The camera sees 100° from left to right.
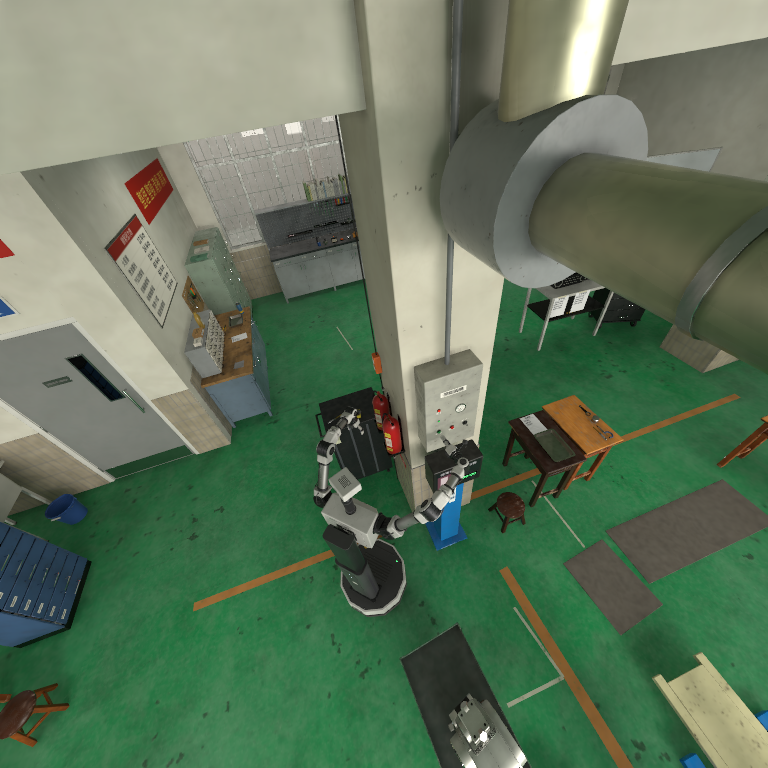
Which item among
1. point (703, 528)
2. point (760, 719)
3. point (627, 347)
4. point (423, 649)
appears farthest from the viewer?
point (627, 347)

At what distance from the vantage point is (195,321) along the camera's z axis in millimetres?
4129

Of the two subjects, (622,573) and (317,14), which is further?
(622,573)

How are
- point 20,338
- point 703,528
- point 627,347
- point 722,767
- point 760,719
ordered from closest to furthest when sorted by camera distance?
1. point 722,767
2. point 760,719
3. point 20,338
4. point 703,528
5. point 627,347

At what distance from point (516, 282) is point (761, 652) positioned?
11.397ft

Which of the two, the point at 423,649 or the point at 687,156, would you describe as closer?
the point at 423,649

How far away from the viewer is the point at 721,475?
322.1 centimetres

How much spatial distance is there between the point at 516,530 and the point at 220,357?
12.901 ft

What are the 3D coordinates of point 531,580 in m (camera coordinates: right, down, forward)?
(1.282, 1.708, 2.773)

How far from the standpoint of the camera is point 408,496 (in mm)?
3198

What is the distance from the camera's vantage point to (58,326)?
9.024 ft

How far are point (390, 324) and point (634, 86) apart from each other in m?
8.887

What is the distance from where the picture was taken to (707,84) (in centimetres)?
539.6

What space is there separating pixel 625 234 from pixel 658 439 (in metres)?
4.011

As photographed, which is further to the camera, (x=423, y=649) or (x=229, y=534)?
(x=229, y=534)

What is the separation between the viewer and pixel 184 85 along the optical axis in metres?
0.908

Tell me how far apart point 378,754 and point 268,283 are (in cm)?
719.0

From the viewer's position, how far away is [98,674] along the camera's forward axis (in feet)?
8.704

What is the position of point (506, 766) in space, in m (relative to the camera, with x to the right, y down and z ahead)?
(0.470, 1.469, 1.225)

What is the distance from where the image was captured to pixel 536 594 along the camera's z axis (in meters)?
2.698

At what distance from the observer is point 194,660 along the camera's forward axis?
2.646 meters

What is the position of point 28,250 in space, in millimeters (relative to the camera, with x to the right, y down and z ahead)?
(-2625, -986, 2356)

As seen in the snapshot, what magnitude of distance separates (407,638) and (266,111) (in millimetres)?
3369
